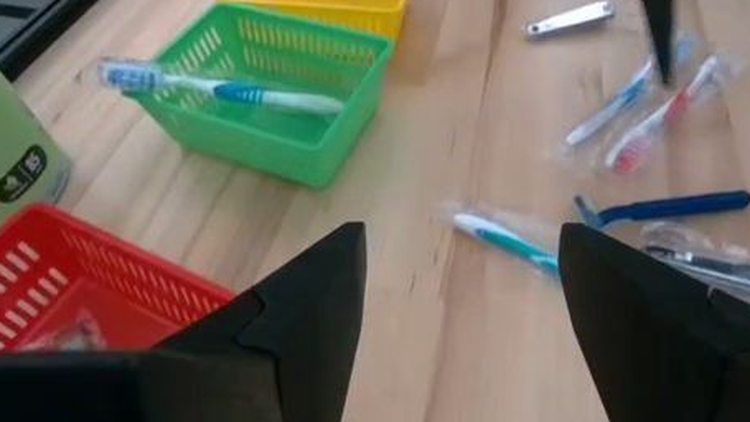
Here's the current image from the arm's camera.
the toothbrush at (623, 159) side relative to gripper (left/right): right
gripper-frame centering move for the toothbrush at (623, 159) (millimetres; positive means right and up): (132, -72)
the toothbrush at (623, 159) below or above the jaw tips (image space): above
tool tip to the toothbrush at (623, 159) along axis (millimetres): 253
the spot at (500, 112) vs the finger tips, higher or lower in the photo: higher
